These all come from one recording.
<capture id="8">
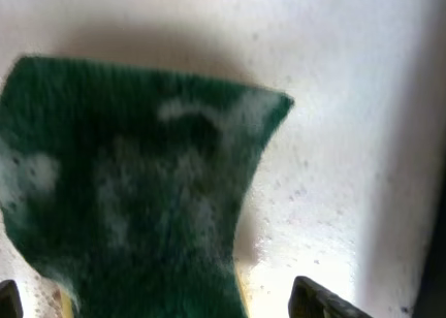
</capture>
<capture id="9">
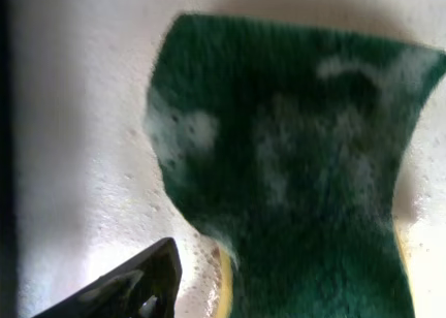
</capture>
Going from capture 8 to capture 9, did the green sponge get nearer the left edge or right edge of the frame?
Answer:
right edge
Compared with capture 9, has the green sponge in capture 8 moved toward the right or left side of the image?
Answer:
left
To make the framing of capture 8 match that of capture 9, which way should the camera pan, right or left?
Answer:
left
